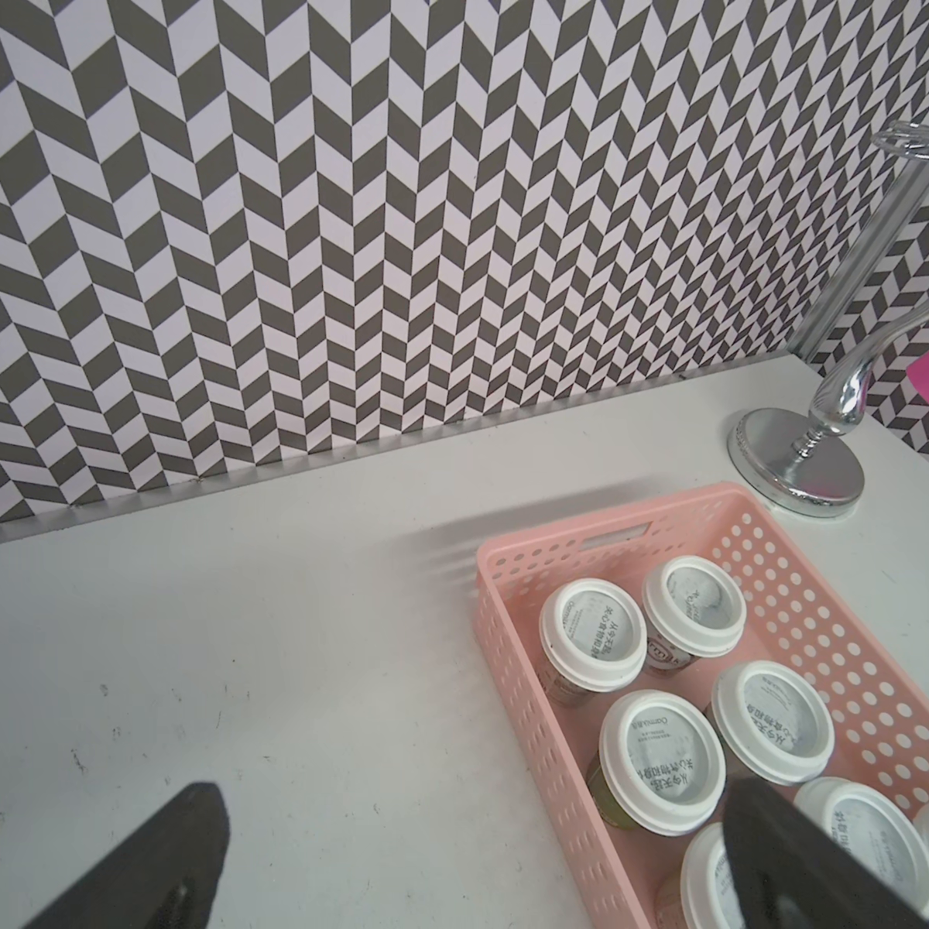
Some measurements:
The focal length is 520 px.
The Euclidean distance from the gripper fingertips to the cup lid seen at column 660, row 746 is 265 mm.
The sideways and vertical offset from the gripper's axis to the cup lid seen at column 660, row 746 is 126 mm to the right and 176 mm down.
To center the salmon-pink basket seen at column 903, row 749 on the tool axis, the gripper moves 314 mm to the right and 220 mm down.
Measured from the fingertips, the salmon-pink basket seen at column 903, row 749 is 425 mm away.
